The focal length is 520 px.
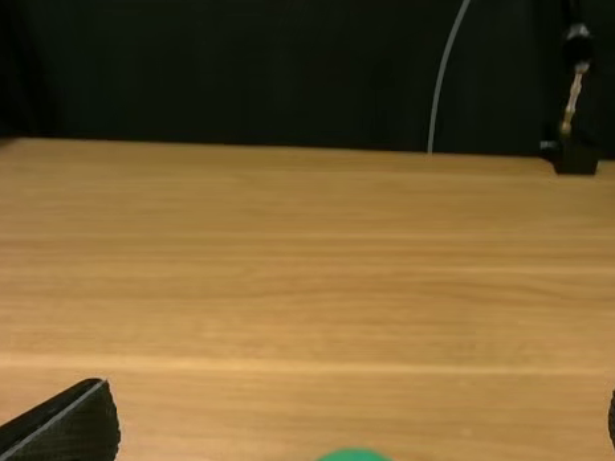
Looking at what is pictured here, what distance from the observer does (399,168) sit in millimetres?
565

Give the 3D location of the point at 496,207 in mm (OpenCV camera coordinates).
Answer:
(185, -23, 492)

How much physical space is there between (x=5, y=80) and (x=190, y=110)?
0.23 metres

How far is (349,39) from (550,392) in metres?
0.49

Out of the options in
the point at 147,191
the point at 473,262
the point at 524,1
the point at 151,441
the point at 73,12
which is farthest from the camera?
the point at 73,12

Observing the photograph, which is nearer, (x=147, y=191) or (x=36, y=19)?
(x=147, y=191)

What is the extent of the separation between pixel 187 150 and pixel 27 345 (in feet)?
1.05

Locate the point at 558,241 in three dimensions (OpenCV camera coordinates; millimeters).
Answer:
(220, 10, 436)

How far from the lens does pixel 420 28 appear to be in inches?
24.81

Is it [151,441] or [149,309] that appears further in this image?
[149,309]

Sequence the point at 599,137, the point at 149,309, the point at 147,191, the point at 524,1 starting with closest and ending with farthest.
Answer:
the point at 149,309 < the point at 147,191 < the point at 524,1 < the point at 599,137

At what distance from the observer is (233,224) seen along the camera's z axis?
461 millimetres

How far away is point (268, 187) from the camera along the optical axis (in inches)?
20.55

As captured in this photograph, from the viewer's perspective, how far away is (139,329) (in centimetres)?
34.3

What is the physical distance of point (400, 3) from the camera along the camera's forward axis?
0.62 metres

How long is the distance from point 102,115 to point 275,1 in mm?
273

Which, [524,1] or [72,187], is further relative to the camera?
[524,1]

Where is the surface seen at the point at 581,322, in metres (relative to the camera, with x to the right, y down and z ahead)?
(0.190, 0.064, 0.345)

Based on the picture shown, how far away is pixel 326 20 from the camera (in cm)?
63.2

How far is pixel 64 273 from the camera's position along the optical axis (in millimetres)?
397

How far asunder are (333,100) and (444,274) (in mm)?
360

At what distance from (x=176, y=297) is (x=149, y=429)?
111 millimetres

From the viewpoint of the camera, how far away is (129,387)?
0.30 meters
